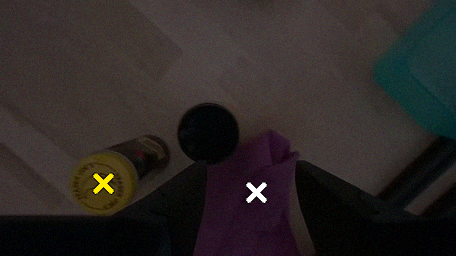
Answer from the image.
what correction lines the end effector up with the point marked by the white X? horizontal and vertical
Right: 1.5 cm; down: 8.0 cm

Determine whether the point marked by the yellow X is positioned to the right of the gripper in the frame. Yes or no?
No

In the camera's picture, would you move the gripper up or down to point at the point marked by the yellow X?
Down

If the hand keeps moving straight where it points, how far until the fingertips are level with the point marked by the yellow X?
Approx. 5.0 cm

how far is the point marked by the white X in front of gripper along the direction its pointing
Approx. 9.2 cm

